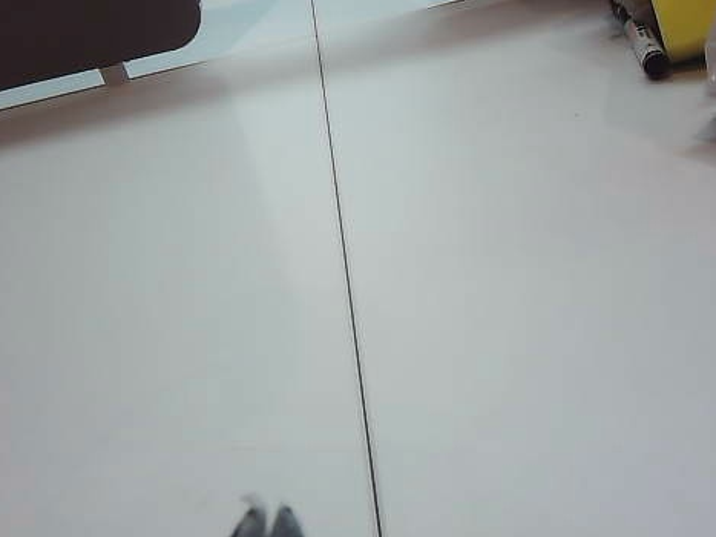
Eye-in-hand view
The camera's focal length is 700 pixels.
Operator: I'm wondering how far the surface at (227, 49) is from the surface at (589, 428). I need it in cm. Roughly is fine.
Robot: My estimate is 56cm.
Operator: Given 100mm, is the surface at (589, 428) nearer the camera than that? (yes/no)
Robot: no
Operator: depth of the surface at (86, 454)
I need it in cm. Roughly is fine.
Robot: 29cm from the camera.
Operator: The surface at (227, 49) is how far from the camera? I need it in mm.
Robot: 688mm, roughly.
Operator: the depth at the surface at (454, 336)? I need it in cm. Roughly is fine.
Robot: It's about 30cm away.
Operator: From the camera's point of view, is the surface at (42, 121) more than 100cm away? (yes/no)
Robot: no
